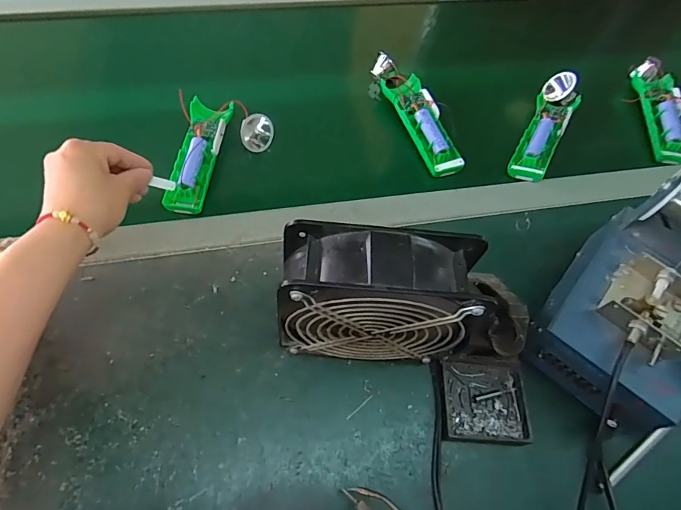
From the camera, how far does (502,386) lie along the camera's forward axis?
1.292 ft

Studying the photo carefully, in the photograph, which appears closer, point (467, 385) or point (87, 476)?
point (87, 476)

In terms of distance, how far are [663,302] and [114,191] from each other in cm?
44.9

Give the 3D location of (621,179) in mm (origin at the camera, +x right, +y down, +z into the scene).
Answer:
(299, -80, 473)

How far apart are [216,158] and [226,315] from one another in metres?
0.186

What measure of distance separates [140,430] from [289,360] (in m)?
0.137

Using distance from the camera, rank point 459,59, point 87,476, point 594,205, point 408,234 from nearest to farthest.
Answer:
point 408,234
point 87,476
point 594,205
point 459,59

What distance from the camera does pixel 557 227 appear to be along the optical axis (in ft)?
1.527

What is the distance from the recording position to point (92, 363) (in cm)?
36.8

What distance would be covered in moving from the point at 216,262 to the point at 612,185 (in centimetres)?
42.3

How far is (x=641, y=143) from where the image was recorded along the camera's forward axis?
54.4 cm

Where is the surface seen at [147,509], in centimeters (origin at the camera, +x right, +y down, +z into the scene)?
(-15.0, 19.7, 32.3)

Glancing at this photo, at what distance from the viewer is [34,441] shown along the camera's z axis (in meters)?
0.333

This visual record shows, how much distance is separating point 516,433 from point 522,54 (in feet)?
2.022

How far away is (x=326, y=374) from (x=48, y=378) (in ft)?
0.793

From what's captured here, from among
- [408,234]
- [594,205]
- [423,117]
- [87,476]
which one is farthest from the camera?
[423,117]

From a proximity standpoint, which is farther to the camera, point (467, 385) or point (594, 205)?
point (594, 205)

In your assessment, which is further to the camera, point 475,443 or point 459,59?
point 459,59

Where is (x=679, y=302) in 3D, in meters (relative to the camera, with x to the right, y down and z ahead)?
(0.269, 0.038, 0.355)

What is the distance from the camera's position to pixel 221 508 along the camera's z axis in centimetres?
32.9

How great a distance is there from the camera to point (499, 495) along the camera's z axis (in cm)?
36.1

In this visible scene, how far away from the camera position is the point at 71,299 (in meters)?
0.394

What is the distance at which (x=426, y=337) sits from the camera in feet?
1.110
